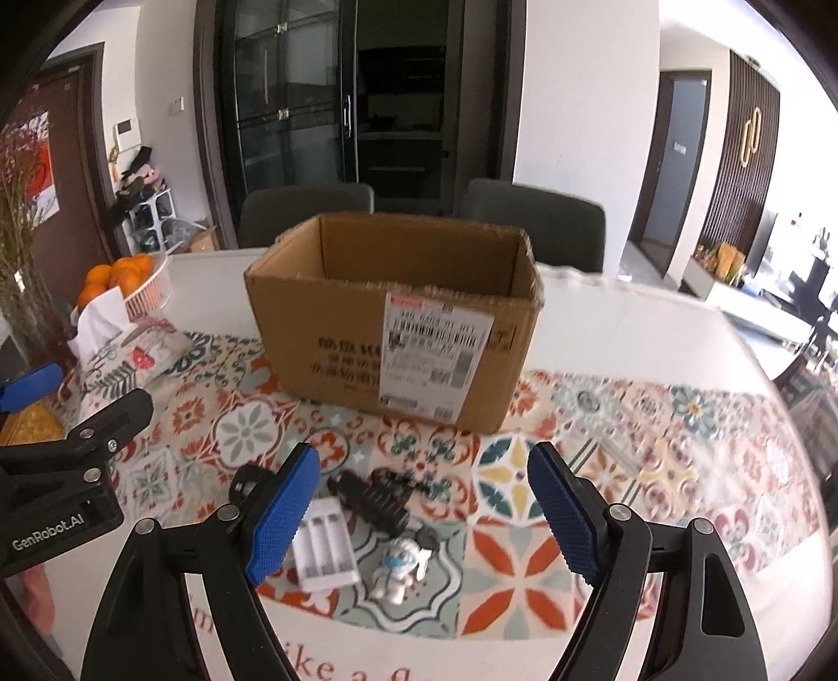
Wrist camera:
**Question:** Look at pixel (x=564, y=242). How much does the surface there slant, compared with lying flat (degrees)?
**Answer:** 65

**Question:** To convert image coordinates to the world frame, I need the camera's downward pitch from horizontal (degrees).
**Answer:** 41

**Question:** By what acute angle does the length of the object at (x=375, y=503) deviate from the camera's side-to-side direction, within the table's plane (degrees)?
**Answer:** 32

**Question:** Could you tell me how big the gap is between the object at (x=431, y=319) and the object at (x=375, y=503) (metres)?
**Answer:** 0.074

